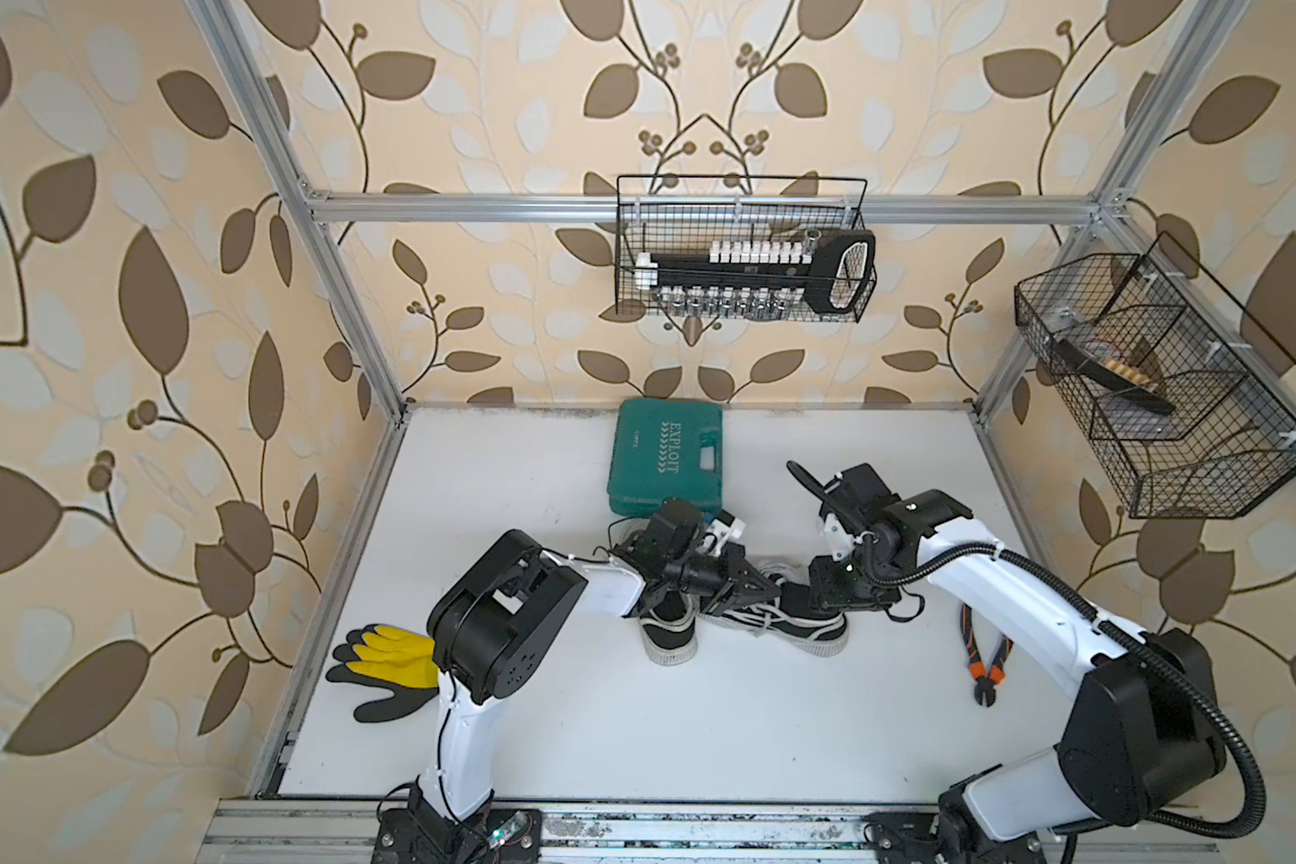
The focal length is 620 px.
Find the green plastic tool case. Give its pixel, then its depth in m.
(665, 450), 1.092 m
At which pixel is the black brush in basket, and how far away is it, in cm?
(1105, 363), 76.6 cm
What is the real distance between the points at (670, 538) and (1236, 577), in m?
0.679
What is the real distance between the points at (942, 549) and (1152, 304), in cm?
54.1
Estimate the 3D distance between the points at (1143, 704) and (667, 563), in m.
0.478
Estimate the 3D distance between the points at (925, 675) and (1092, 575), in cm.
33.8
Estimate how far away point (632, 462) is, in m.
1.088
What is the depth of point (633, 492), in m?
1.038
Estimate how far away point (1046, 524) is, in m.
1.106
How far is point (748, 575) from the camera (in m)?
0.871
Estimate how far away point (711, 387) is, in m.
1.237
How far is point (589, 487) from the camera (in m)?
1.051
